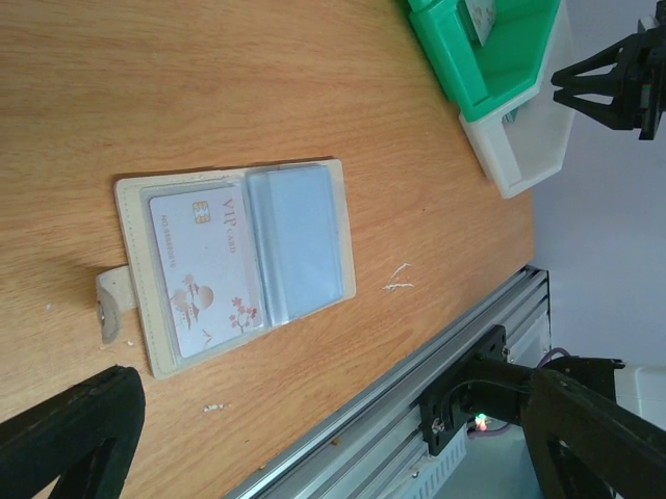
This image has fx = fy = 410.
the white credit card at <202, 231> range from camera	8.6 in
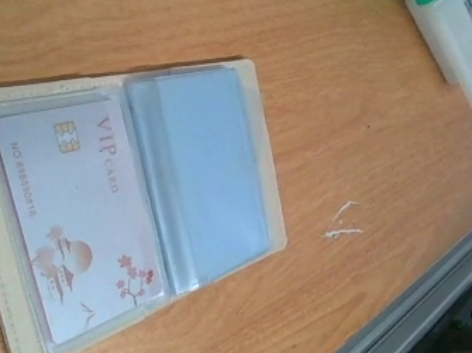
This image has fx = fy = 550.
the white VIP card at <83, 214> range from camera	8.5 in
